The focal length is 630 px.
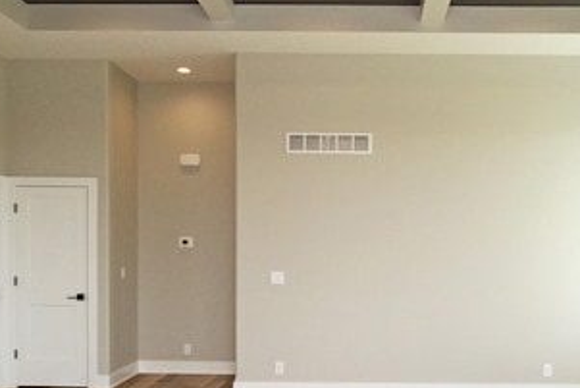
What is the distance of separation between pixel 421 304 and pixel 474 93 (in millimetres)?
2012

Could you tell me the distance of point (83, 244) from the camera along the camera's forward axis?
6386 mm

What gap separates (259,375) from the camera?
5.78m

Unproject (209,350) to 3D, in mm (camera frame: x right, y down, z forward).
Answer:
(-843, 1687, 6935)

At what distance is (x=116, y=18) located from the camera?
5.55 meters

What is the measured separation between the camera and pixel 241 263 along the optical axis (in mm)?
5836

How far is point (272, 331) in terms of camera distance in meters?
5.79

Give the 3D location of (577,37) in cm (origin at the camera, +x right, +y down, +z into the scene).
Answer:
(247, -134, 516)

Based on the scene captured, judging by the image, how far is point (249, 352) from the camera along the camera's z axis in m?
5.80

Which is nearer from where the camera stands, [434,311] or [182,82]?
[434,311]

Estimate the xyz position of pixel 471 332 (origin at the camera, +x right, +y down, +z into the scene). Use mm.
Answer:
(1661, 1269, 5571)

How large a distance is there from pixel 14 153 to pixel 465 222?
4.38 meters

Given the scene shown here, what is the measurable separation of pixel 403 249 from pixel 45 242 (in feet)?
11.4

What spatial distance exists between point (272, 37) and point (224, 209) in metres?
2.20

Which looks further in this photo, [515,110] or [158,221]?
[158,221]

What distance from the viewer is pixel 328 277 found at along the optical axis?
576cm

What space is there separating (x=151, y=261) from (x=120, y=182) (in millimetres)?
990

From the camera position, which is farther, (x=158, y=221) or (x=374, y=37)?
(x=158, y=221)

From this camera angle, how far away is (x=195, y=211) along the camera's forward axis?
23.2 ft

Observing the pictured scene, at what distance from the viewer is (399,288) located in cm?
568

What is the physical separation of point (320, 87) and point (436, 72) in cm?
109
